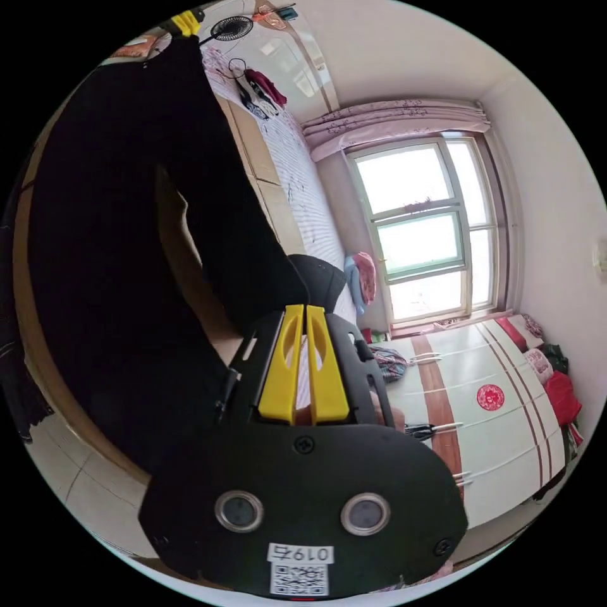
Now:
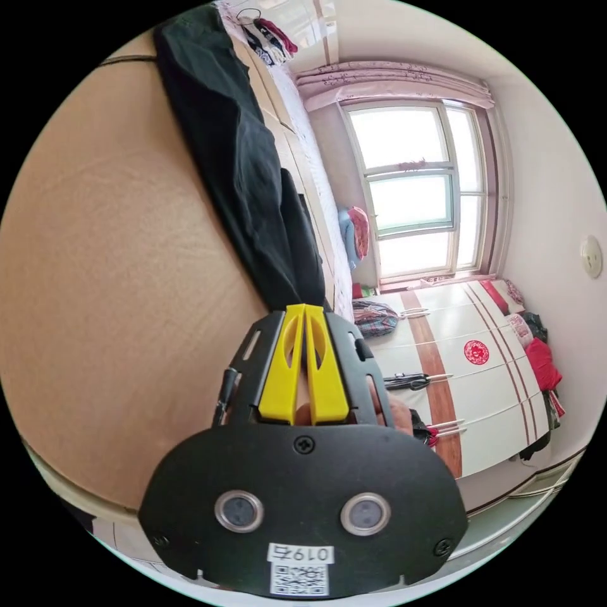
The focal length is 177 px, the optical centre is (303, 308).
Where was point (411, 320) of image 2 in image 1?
[421, 366]
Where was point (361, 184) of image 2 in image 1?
[368, 229]
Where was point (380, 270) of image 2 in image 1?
[392, 315]
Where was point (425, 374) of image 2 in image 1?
[432, 424]
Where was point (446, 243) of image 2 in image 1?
[459, 282]
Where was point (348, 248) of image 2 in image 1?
[353, 293]
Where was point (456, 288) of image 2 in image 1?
[470, 329]
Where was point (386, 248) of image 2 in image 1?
[397, 292]
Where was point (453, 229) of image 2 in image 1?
[465, 267]
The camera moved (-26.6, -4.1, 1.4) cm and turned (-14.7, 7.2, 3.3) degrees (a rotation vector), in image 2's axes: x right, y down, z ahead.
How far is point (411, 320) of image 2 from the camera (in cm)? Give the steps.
In image 1: (421, 366)
Lens distortion: too large to triangulate
Depth by eye ≈ 270.2 cm
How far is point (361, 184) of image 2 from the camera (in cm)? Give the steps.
In image 1: (368, 229)
Lens distortion: too large to triangulate
Depth by eye ≈ 235.9 cm
